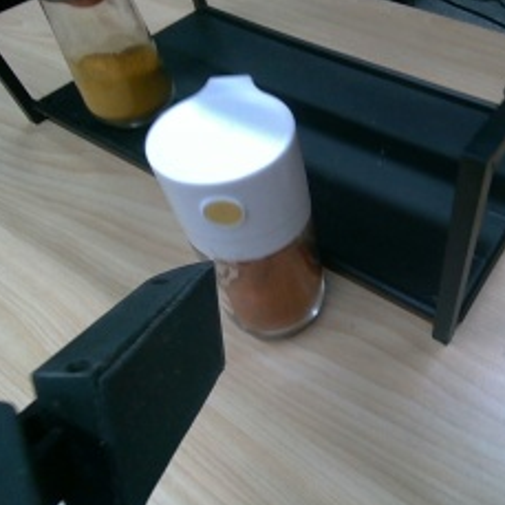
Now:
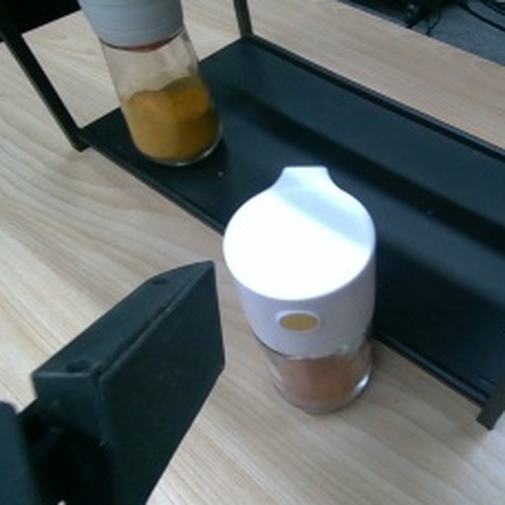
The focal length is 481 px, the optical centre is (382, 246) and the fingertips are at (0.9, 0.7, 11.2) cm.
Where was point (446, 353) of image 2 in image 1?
[398, 274]
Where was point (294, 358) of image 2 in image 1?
[228, 261]
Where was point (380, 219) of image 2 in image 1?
[333, 162]
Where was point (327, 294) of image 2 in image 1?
[246, 177]
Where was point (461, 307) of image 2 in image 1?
[414, 233]
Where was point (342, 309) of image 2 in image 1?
[266, 199]
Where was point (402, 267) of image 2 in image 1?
[355, 203]
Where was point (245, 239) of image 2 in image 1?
[168, 138]
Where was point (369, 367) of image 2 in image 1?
[320, 292]
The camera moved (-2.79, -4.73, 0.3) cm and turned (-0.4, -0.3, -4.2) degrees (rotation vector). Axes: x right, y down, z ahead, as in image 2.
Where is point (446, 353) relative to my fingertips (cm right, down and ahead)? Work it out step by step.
Same point in image 1: (398, 274)
Lens distortion: small
Without the rotation = (398, 274) rotated by (0.4, 0.3, 4.2) degrees = (399, 272)
Parallax in y = 272 - 353 = -81 px
Pixels from centre = 272 - 246 = 26 px
Depth = (focal length × move down - pixels from centre × move ahead) / parallax = (481 × (-4.73) - 26 × 0.3) / (-81) = (-2275.13 - 7.8) / (-81) = -2282.93 / (-81) = 28.2 cm
Right of the camera = (x - centre x) × depth / focal length = (446 - 382) × 28.2 / 481 = 3.8 cm
Down from the camera = (y - centre y) × depth / focal length = (353 - 246) × 28.2 / 481 = 6.3 cm
Offset = (right, down, depth) - fingertips = (3.8, 6.3, 28.2) - (0.9, 0.7, 11.2) = (2.9, 5.6, 17.0) cm
Between the fingers? no
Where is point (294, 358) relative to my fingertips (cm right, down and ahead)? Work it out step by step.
Same point in image 1: (228, 261)
Lens distortion: small
Without the rotation = (228, 261) rotated by (0.4, 0.3, 4.2) degrees = (230, 246)
Parallax in y = 246 - 358 = -112 px
Pixels from centre = 246 - 246 = 0 px
Depth = (focal length × move down - pixels from centre × move ahead) / parallax = (481 × (-4.73) - 0 × 0.3) / (-112) = (-2275.13 - 0) / (-112) = -2275.13 / (-112) = 20.3 cm
Right of the camera = (x - centre x) × depth / focal length = (294 - 382) × 20.3 / 481 = -3.7 cm
Down from the camera = (y - centre y) × depth / focal length = (358 - 246) × 20.3 / 481 = 4.7 cm
Offset = (right, down, depth) - fingertips = (-3.7, 4.7, 20.3) - (0.9, 0.7, 11.2) = (-4.6, 4.0, 9.1) cm
Between the fingers? no
